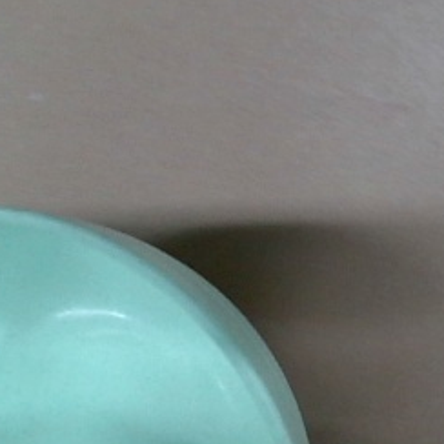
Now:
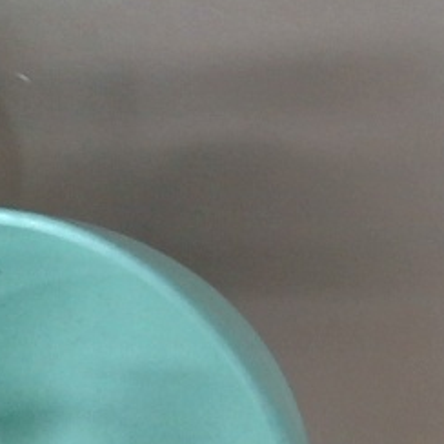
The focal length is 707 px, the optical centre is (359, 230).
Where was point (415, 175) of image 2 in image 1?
out of view
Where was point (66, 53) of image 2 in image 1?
out of view
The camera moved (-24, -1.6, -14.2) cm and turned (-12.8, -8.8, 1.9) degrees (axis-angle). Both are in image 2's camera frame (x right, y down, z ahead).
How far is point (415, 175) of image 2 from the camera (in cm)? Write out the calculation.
Same point in image 1: out of view, so can't triangulate
Depth ≈ 36.6 cm
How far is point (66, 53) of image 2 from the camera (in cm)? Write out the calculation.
Same point in image 1: out of view, so can't triangulate
Depth ≈ 37.9 cm
